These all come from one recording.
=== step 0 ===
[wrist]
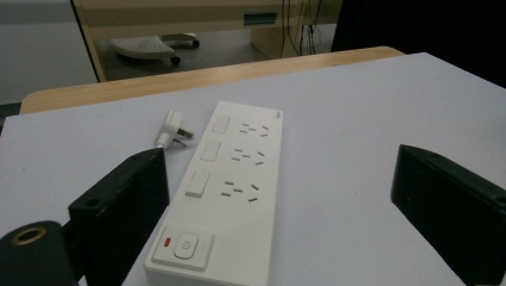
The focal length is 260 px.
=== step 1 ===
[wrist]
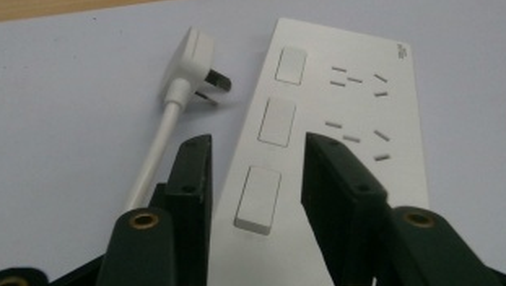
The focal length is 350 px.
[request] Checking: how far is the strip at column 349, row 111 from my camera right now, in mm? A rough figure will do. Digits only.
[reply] 184
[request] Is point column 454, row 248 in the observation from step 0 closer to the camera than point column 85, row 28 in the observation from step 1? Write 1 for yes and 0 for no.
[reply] 1
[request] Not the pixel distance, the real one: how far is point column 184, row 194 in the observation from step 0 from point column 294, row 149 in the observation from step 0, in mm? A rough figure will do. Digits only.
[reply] 149
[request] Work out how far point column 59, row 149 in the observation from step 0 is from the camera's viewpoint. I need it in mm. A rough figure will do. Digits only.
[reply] 276
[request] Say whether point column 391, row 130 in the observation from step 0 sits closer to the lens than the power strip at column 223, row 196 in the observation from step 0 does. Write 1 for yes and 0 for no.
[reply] 0
